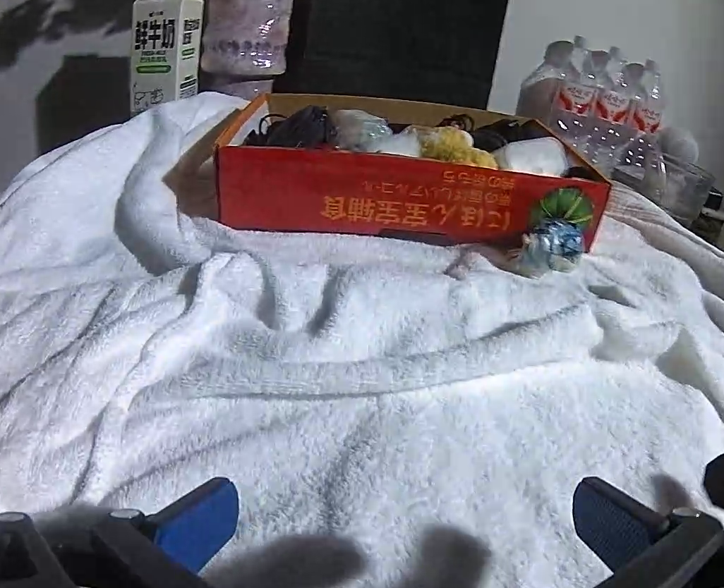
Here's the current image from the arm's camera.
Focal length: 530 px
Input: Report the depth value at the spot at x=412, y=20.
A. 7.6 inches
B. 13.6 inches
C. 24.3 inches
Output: C
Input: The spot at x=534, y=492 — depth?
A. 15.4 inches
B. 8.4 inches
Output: B
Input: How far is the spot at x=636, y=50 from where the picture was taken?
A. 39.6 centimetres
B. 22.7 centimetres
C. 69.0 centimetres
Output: C
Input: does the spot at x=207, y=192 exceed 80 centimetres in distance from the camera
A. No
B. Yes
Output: A
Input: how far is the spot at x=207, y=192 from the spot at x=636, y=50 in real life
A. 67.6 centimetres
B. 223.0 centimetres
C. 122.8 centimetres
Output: A
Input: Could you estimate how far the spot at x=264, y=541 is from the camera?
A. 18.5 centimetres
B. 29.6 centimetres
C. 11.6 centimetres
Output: A
